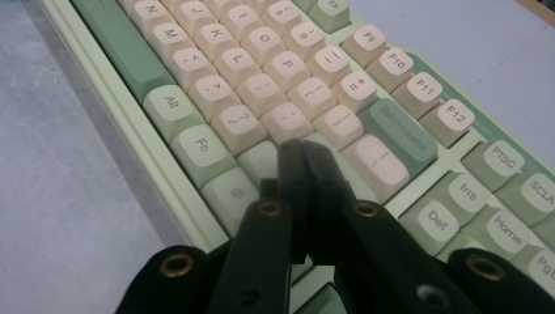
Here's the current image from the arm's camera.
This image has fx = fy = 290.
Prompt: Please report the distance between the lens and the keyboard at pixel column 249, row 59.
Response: 5.2 inches

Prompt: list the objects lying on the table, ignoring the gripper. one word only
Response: Keyboard

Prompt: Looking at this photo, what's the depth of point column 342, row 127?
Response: 4.8 inches

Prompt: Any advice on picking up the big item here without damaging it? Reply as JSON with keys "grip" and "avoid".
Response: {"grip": "hold it by the outer case edges", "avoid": "pressing on or prying at the keycaps"}

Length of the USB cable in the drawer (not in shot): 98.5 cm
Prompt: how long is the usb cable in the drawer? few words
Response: 98.5 cm

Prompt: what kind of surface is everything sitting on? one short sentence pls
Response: It's sitting on a plain, light grey-blue surface.

